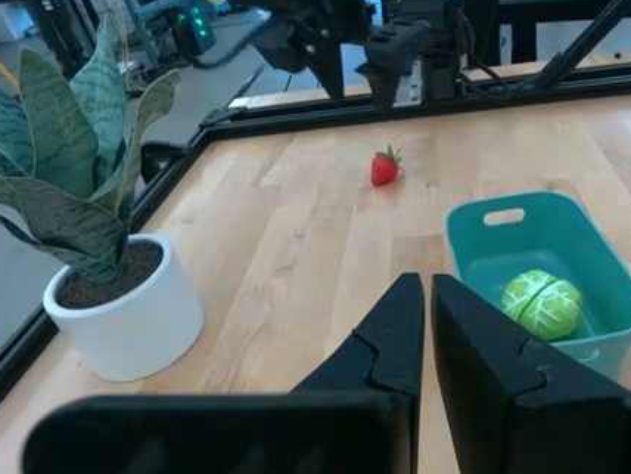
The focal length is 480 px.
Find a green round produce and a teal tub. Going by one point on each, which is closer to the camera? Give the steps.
Green round produce: at (540, 297), depth ≈ 31.9 cm
Teal tub: at (547, 238), depth ≈ 40.0 cm
Comparison: 31.9 < 40.0
Answer: green round produce
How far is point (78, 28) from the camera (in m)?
3.666
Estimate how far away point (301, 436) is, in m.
0.035
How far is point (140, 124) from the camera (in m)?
0.297
